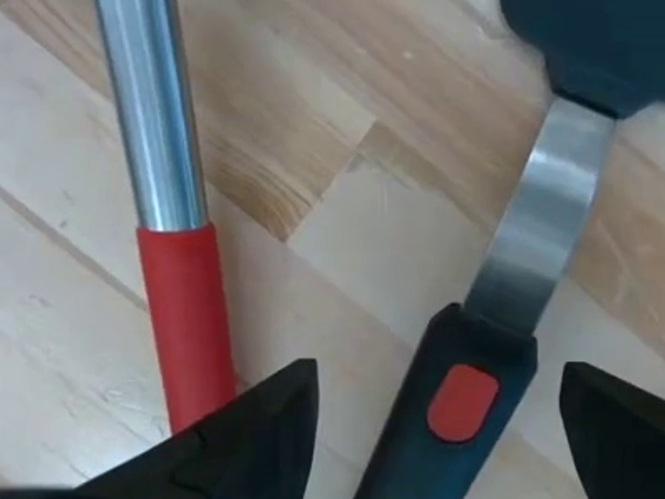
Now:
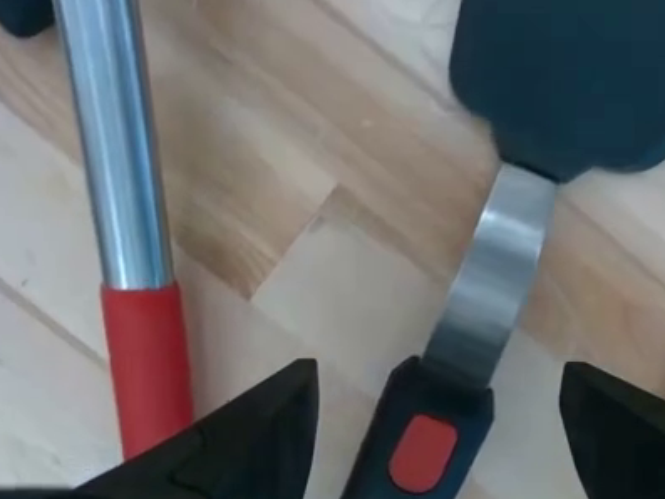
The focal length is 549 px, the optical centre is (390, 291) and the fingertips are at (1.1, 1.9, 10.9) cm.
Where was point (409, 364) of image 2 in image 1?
[449, 312]
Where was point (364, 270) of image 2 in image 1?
[404, 213]
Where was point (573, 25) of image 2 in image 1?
out of view
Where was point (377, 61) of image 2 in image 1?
out of view
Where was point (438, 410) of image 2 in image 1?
[478, 359]
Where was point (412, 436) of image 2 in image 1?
[451, 386]
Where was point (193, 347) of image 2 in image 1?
[230, 290]
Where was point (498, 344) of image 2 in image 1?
[542, 295]
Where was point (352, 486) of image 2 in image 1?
[387, 436]
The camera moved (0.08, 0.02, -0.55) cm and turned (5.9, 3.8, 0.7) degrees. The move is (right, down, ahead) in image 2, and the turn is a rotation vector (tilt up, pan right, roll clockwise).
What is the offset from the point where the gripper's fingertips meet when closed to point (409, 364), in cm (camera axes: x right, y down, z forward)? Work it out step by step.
Match in image 1: (449, 312)
Lens distortion: small
Corrected for the turn = (449, 312) rotated by (-5.9, -3.8, -0.7) degrees = (413, 368)
Shift in x = 413 - 409 = 4 px, too small to triangulate
Depth by eye: about 13.4 cm
Right of the camera = (x - centre x) * depth / focal length = (409 - 390) * 13.4 / 549 = 0.5 cm
Down from the camera = (y - centre y) * depth / focal length = (364 - 291) * 13.4 / 549 = 1.8 cm
From the fingertips = (right, down, depth) - fingertips = (0.5, 1.8, 13.4) - (1.1, 1.9, 10.9) = (-0.6, -0.1, 2.5) cm
Is that point where the fingertips would close? no
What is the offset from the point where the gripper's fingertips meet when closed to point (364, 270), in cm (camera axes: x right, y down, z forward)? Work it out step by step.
Match in image 1: (404, 213)
Lens distortion: small
Corrected for the turn = (404, 213) rotated by (-5.9, -3.8, -0.7) degrees = (367, 270)
Shift in x = 367 - 364 = 3 px, too small to triangulate
Depth by eye: about 15.5 cm
Right of the camera = (x - centre x) * depth / focal length = (364 - 390) * 15.5 / 549 = -0.7 cm
Down from the camera = (y - centre y) * depth / focal length = (270 - 291) * 15.5 / 549 = -0.6 cm
From the fingertips = (right, down, depth) - fingertips = (-0.7, -0.6, 15.5) - (1.1, 1.9, 10.9) = (-1.8, -2.5, 4.6) cm
Is that point where the fingertips would close? no
